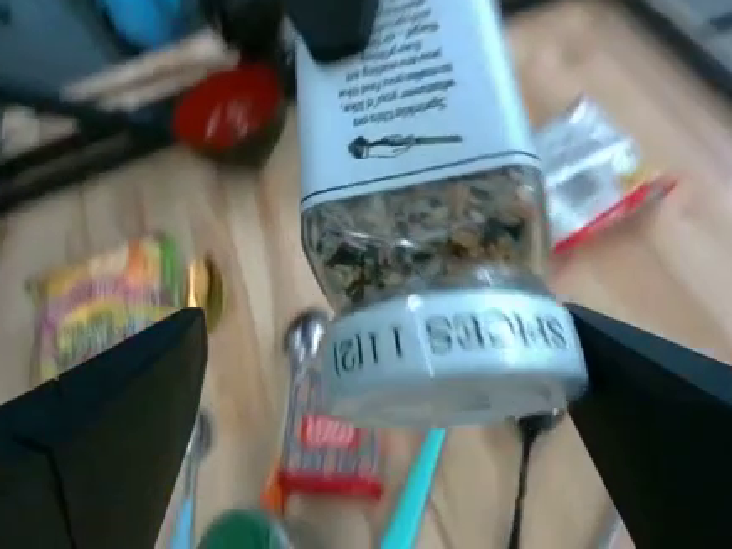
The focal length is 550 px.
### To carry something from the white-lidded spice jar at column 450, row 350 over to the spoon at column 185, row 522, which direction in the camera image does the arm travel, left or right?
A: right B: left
B

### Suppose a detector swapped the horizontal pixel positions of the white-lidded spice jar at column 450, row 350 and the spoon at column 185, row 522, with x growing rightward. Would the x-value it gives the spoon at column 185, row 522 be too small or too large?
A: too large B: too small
A

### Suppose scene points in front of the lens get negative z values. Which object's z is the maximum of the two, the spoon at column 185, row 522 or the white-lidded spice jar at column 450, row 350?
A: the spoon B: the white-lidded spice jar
B

